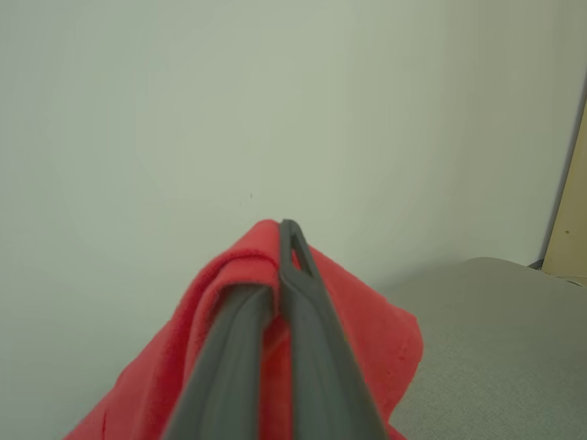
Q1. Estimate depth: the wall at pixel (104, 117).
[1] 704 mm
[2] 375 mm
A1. 2

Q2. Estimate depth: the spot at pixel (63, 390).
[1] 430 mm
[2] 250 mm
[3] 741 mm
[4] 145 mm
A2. 1

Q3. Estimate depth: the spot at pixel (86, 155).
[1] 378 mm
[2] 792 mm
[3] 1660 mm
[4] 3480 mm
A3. 1

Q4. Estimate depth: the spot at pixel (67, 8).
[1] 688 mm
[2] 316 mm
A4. 2

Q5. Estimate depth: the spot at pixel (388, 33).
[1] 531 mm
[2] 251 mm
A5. 1

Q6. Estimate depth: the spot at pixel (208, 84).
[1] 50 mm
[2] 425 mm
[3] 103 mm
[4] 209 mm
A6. 2

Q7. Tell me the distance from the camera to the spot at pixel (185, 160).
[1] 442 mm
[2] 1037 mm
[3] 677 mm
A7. 1

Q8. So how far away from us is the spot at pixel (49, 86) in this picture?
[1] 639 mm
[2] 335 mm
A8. 2

